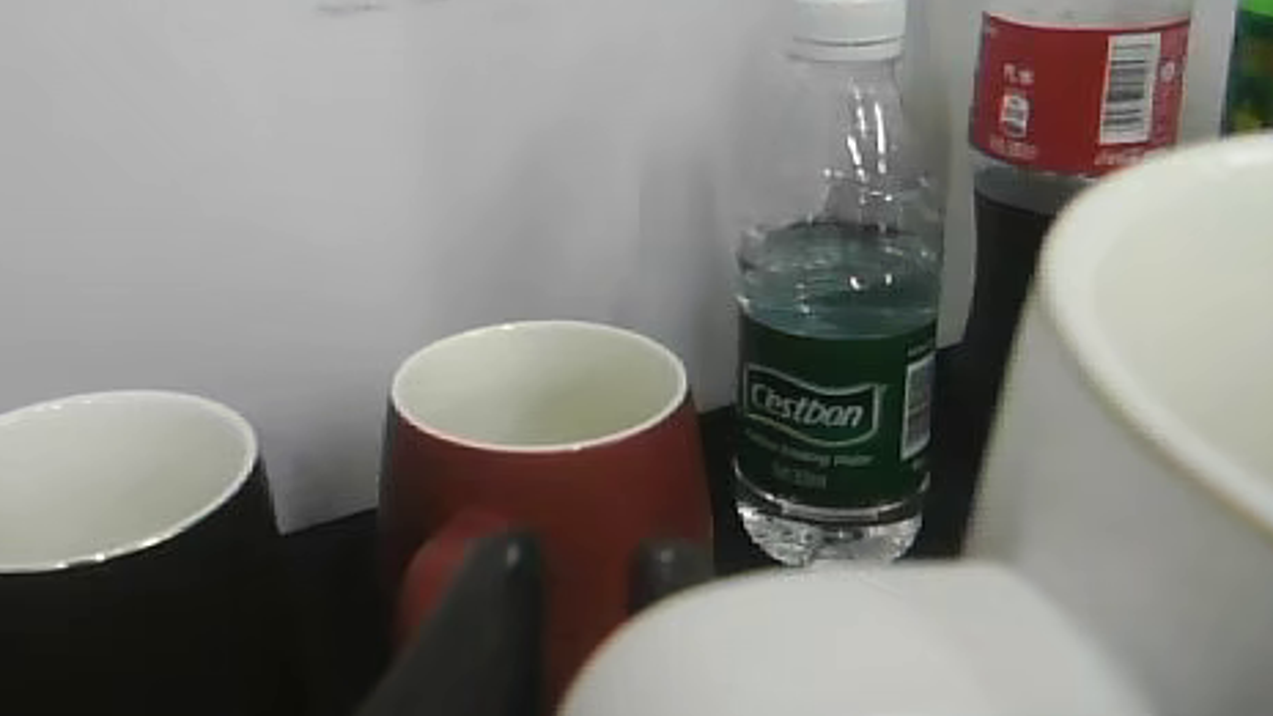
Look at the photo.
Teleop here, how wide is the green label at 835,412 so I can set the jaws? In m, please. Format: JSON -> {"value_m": 0.049}
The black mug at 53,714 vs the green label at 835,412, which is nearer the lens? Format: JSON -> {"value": "black mug"}
